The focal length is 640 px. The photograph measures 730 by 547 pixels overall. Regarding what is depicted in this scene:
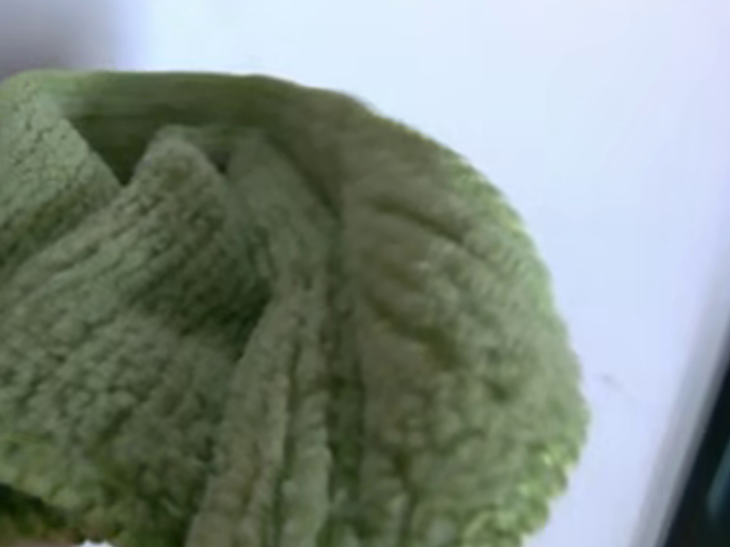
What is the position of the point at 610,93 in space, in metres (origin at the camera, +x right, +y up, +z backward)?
(0.107, 0.079, -0.294)

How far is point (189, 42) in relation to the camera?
270 millimetres

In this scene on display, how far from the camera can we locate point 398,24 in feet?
0.901

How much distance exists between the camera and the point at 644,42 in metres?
0.284

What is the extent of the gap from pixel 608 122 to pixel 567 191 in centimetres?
3.5

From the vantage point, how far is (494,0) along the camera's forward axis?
0.273 m

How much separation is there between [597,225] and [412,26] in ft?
0.432

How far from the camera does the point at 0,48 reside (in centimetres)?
26.7

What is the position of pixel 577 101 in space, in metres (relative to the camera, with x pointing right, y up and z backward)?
(0.093, 0.076, -0.295)

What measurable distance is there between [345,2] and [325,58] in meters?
0.024

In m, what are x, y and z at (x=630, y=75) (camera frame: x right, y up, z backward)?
(0.114, 0.086, -0.291)

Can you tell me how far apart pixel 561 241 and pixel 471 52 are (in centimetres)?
10.4

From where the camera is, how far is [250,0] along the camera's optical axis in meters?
0.265

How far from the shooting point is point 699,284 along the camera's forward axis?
34.2 centimetres

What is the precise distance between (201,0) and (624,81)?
0.185m

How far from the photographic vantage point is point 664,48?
28.6 cm

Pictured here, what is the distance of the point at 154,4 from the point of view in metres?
0.262
